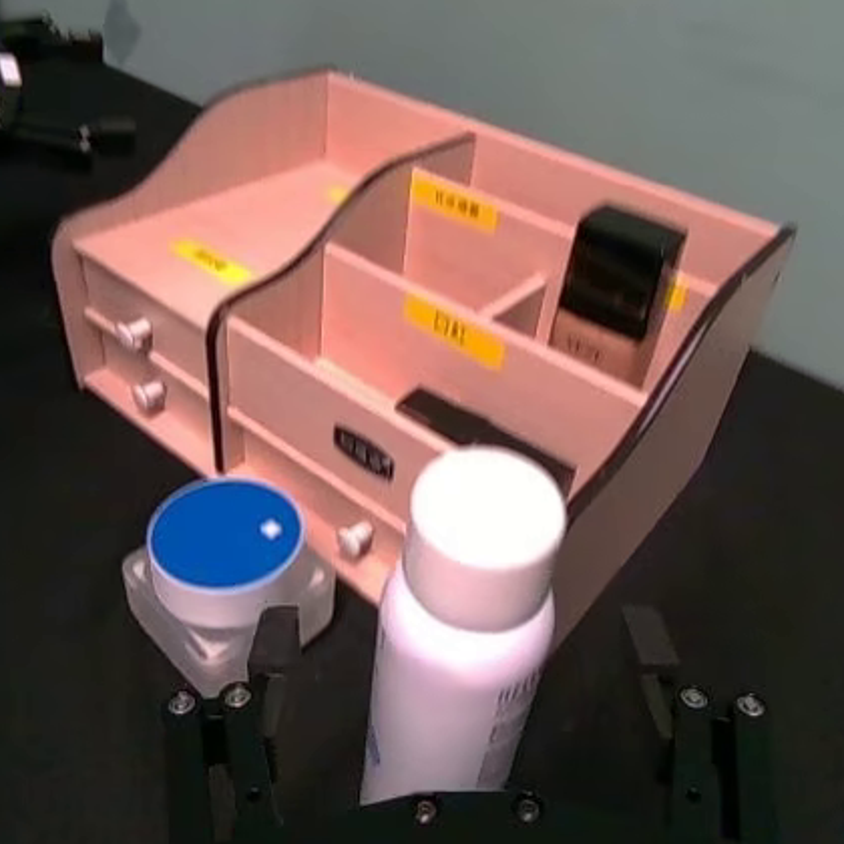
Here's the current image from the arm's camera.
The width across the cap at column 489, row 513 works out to 3.2 centimetres.
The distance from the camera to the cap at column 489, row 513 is 17.3 centimetres.
